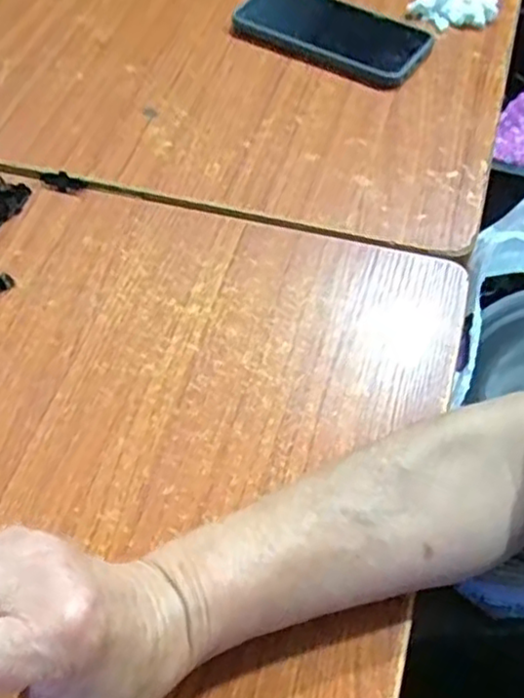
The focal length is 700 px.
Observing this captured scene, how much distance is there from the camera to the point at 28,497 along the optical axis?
38.8 cm

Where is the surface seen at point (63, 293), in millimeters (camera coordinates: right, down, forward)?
(-129, -35, 472)

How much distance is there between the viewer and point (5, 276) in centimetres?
47.6

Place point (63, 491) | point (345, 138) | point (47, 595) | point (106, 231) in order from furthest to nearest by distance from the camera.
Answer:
point (345, 138) → point (106, 231) → point (63, 491) → point (47, 595)

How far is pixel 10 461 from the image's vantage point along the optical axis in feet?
1.313

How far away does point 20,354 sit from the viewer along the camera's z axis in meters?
0.444

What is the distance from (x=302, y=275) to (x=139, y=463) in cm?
16.7

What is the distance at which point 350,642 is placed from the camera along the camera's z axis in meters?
0.335

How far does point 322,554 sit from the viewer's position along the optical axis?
0.309m

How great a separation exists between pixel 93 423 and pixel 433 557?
0.208 meters

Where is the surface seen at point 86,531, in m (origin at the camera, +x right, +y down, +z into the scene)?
(-0.094, 0.098, 0.375)

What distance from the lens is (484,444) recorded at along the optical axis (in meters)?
0.335

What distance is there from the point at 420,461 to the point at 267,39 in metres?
0.447

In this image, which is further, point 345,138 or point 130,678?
point 345,138

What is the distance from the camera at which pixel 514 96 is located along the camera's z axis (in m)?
1.268

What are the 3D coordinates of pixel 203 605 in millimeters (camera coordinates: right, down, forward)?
(-25, 108, 290)

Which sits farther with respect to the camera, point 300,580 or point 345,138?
point 345,138

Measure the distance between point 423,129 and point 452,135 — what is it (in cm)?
2.4

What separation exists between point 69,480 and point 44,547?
14.3 cm

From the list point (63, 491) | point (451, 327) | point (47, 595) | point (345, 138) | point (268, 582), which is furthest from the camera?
point (345, 138)

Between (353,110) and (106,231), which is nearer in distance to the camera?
(106,231)

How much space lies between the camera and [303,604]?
304 mm

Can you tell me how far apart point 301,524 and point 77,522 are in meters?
0.134
